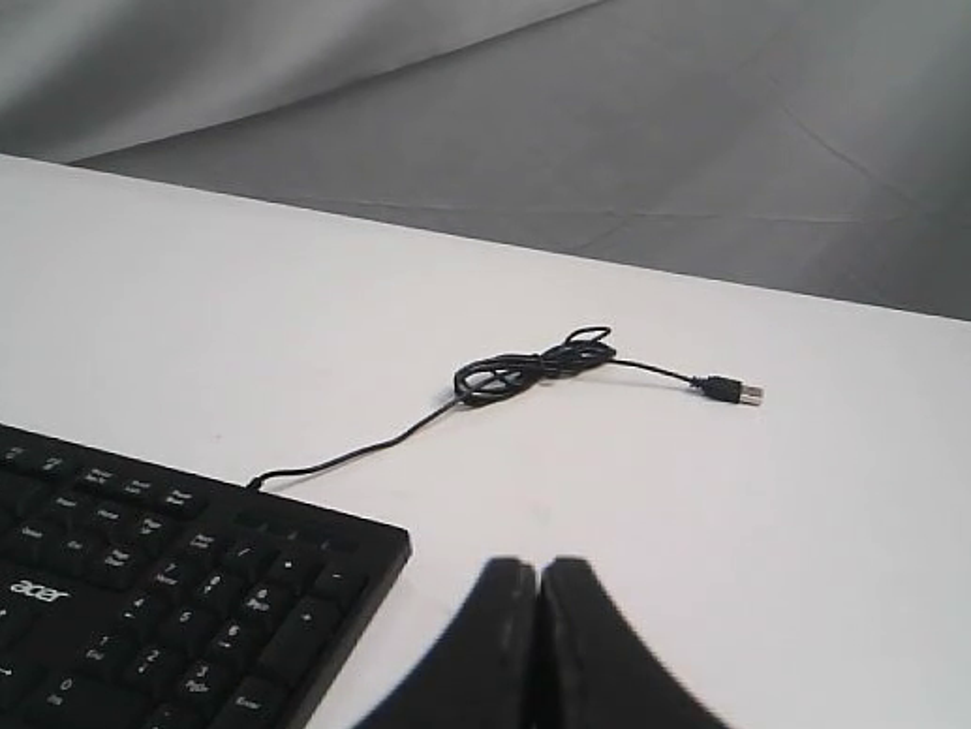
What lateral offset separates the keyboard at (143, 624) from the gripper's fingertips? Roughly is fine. 13 cm to the left
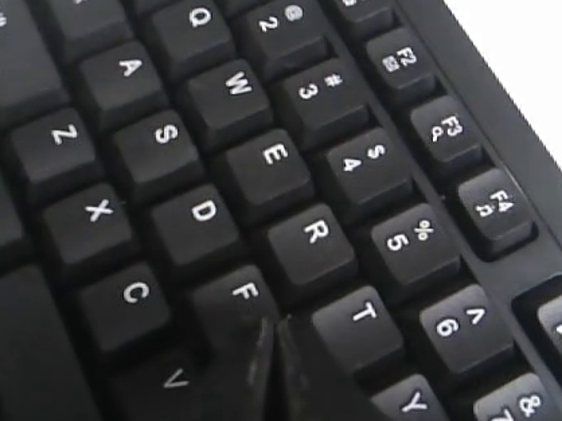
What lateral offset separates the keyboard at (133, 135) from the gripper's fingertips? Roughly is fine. 3 cm to the left
